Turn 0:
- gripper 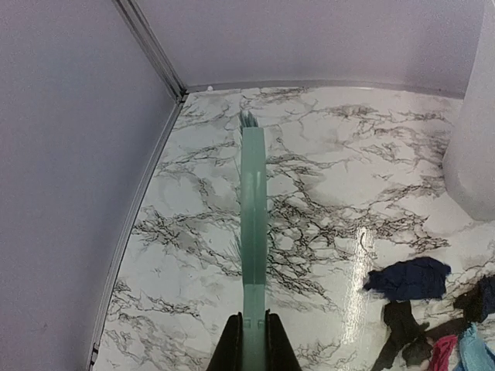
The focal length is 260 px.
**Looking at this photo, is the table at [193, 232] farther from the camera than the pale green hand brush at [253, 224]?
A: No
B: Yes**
B

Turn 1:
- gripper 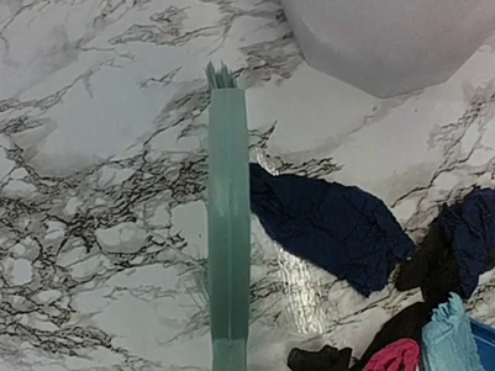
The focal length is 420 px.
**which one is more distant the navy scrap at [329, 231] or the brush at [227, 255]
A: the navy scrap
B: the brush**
A

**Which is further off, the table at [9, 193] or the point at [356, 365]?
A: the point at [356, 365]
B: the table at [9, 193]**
B

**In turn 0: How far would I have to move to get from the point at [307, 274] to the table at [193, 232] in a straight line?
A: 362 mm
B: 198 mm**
B

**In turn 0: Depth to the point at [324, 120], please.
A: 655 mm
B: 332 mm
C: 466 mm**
C

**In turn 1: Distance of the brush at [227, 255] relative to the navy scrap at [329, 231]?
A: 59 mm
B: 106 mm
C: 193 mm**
C

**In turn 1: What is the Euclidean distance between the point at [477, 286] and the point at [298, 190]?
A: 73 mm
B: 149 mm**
B

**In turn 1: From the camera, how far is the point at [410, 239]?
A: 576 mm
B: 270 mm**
B

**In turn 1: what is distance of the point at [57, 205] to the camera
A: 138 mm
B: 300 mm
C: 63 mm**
B

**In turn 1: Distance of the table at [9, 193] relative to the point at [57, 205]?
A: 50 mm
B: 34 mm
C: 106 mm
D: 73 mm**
A

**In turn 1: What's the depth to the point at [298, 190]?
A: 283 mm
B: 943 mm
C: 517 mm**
A

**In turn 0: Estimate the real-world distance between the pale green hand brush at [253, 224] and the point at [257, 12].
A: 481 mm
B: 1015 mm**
A

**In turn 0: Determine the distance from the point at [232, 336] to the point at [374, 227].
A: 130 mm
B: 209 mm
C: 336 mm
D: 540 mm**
C

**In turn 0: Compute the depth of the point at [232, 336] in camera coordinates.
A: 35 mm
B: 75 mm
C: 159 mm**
B

